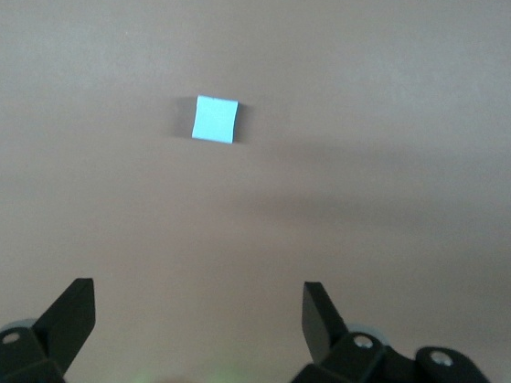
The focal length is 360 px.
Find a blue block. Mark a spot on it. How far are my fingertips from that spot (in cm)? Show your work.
Where the fingertips would meet: pixel (199, 301), depth ≈ 16.4 cm
Blue block: pixel (215, 112), depth ≈ 51.2 cm
Ahead = object depth − fingertip depth = 51.2 − 16.4 = 34.8 cm
Right of the fingertips ≈ 0.2 cm
Down from the fingertips ≈ -14.1 cm
Distance = √(ahead² + right² + down²) = √(34.8² + 0.2² + (-14.1)²) = 37.5 cm
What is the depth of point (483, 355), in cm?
64.3
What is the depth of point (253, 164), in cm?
58.3
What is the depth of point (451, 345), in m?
0.640
